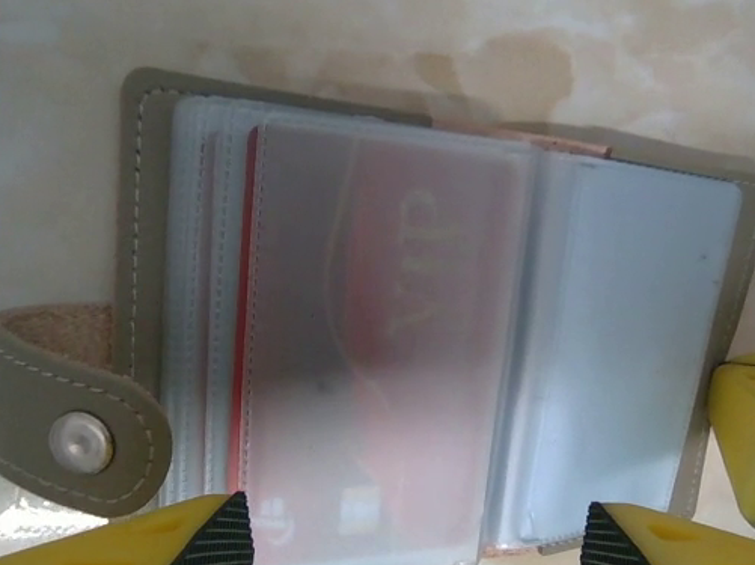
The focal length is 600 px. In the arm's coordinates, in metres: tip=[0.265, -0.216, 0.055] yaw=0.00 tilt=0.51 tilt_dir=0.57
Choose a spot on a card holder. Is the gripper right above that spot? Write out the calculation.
Card holder: pixel (415, 333)
Spot straight below the gripper: (349, 448)
Offset right in the image ≈ 0.014 m
Offset up in the image ≈ 0.023 m
Image right, in the arm's axes = (cos(yaw), sin(yaw)) = (cos(0.00), sin(0.00)) = (1.000, 0.000)
Image up, in the arm's axes = (-sin(yaw), cos(yaw)) = (0.000, 1.000)
Move = offset right × image right + offset up × image up = 0.014 × (1.000, 0.000) + 0.023 × (0.000, 1.000) = (0.014, 0.023) m
Target = tip + move = (0.265, -0.216) + (0.014, 0.023) = (0.279, -0.193) m
Length of the move = √(0.014² + 0.023²) = 0.027 m
Lined up (within 0.02 m)? 0.027 ≥ 0.02, so no
